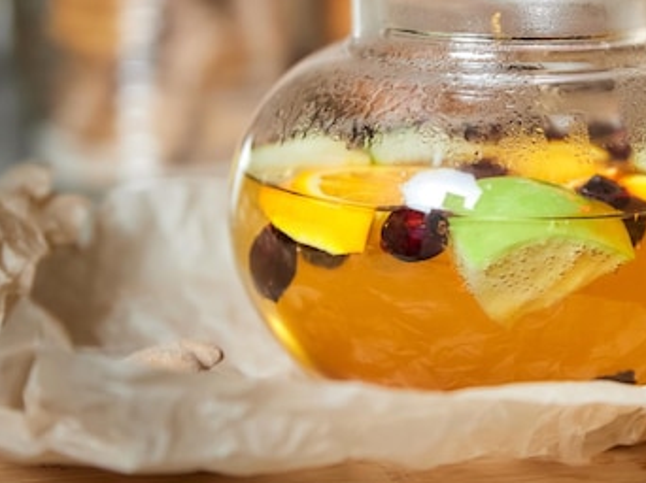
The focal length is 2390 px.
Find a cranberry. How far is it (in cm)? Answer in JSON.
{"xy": [272, 263], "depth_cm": 64.1}
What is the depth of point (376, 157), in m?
0.625
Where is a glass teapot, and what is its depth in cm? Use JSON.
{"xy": [527, 142], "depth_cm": 61.6}
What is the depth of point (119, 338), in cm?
69.6
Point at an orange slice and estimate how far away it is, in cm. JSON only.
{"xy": [333, 204], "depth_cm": 62.1}
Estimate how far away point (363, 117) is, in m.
0.634
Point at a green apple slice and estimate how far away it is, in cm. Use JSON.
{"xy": [533, 246], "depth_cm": 60.2}
